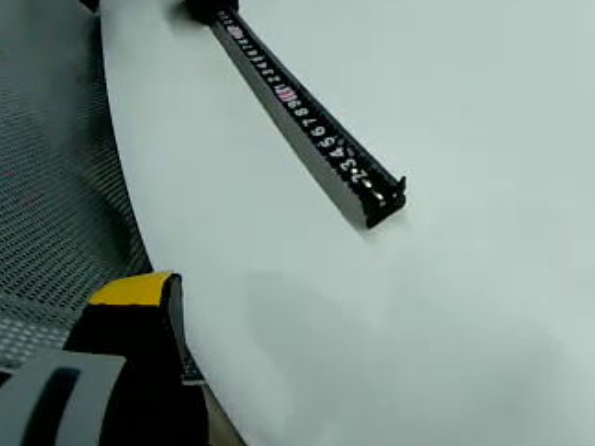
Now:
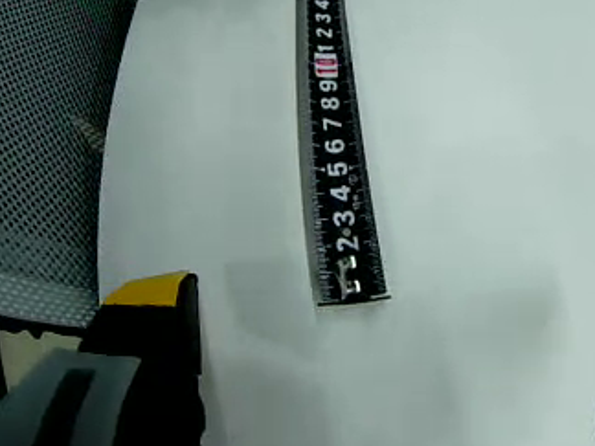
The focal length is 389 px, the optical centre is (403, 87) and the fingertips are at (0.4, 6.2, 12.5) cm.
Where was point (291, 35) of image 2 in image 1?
[247, 91]
